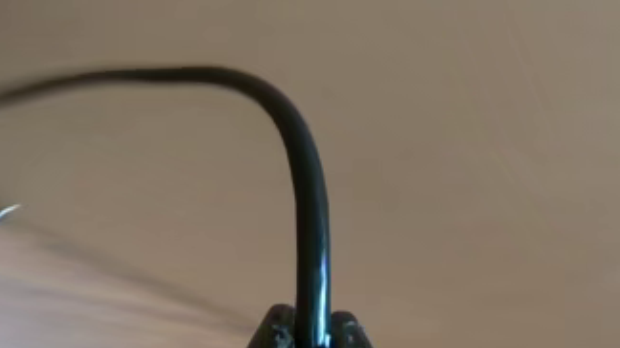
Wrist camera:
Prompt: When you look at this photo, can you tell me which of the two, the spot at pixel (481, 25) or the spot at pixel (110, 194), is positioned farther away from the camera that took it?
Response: The spot at pixel (110, 194)

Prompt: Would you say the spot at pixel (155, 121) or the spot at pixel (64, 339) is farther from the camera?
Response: The spot at pixel (64, 339)

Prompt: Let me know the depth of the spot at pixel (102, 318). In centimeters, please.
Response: Around 43.7 cm

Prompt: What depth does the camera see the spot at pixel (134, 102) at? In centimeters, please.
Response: Around 31.7 cm

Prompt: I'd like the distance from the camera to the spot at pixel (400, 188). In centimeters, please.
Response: Around 36.7 cm

